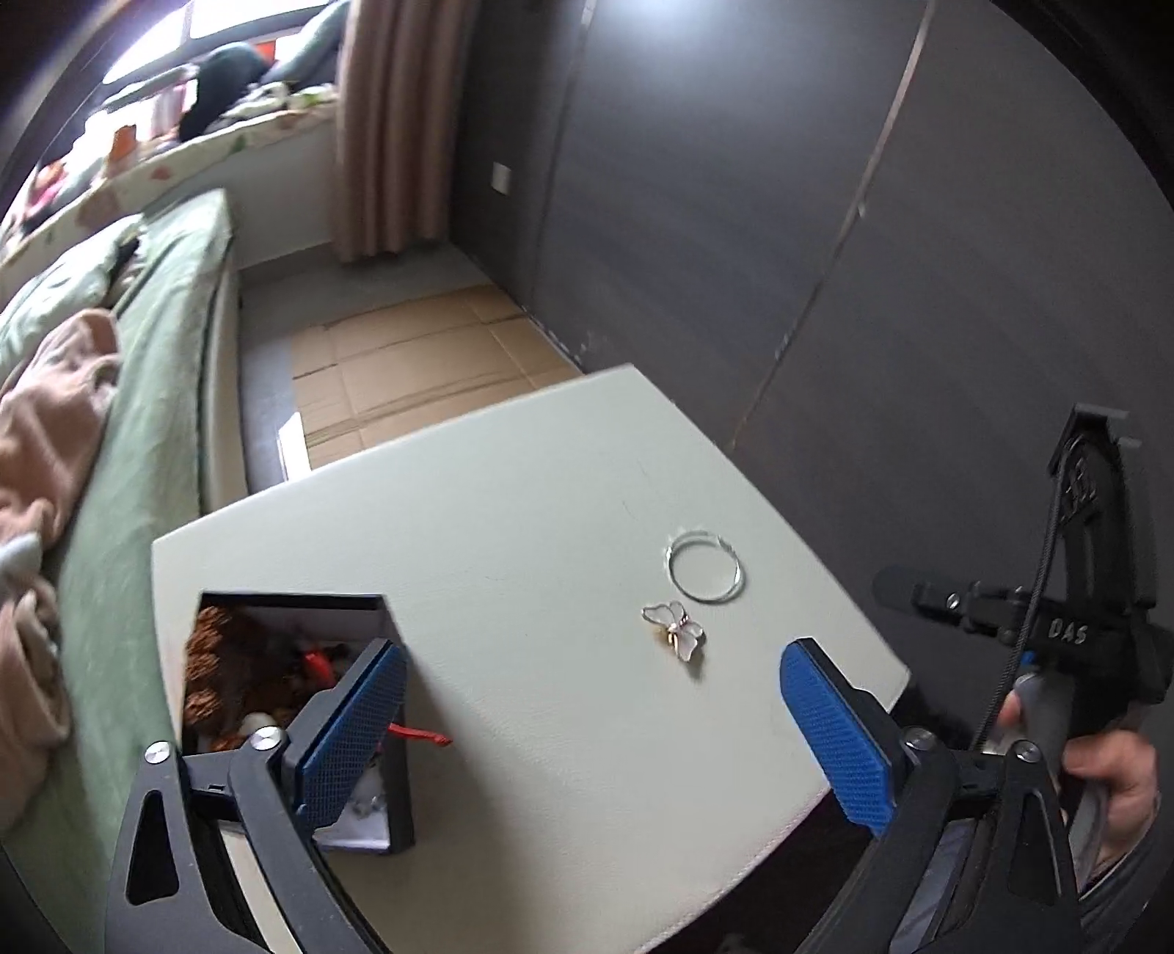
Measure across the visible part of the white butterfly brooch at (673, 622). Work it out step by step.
Physical size: about 3.7 cm
Opposite edges: (657, 604), (696, 649)
Size in the image = sqrt((696 - 657)^2 + (649 - 604)^2) = 60 px
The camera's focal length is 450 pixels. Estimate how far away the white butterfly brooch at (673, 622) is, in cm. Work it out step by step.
Depth = focal length * physical size / size in the image = 450 * 3.7 / 60 = 27.8 cm
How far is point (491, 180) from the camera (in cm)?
109.9
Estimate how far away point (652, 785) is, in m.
0.205
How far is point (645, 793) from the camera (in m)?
0.202
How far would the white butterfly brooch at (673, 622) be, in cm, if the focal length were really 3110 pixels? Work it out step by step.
Depth = focal length * physical size / size in the image = 3110 * 3.7 / 60 = 191.8 cm
